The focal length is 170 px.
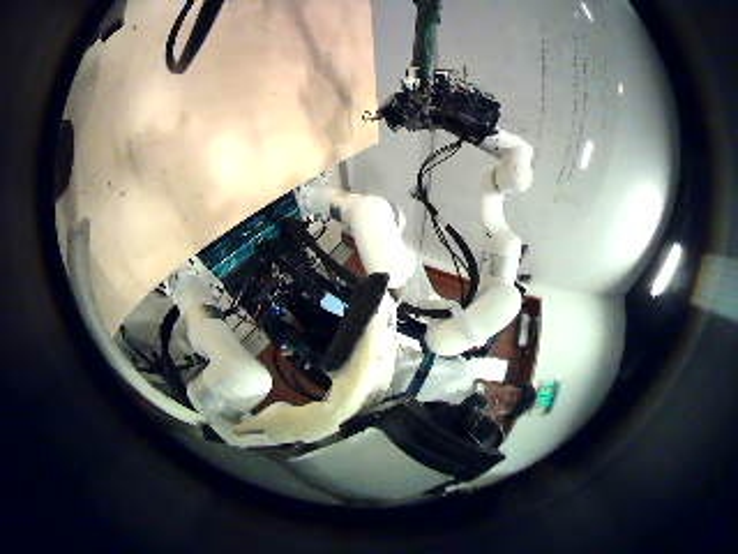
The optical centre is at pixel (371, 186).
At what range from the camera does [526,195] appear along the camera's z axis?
86.5 centimetres

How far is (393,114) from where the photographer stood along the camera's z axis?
34.3cm

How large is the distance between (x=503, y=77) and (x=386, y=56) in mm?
735

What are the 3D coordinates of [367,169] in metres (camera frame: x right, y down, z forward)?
(-0.031, -0.153, 1.509)

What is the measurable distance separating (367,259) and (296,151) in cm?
32.3

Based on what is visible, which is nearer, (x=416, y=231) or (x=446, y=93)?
(x=446, y=93)

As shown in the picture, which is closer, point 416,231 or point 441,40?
point 441,40

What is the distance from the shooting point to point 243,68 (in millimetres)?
257

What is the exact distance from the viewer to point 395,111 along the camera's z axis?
0.34 meters

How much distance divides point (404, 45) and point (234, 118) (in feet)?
3.54

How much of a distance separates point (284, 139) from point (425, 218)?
1266 millimetres

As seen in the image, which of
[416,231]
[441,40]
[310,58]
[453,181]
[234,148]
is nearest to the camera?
[234,148]

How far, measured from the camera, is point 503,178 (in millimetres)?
319

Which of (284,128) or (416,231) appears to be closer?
(284,128)

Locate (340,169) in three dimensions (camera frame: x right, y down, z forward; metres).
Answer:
(-0.306, -0.173, 1.693)

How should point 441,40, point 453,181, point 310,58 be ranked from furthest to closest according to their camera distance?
1. point 453,181
2. point 441,40
3. point 310,58

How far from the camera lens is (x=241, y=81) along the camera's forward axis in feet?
0.87

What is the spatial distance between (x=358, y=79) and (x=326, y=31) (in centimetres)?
21.2

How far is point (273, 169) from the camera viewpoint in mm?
389

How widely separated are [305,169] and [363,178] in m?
1.12

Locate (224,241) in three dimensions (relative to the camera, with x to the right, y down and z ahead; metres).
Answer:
(-0.366, 0.135, 0.342)

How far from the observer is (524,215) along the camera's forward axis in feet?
3.01

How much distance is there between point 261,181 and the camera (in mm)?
368
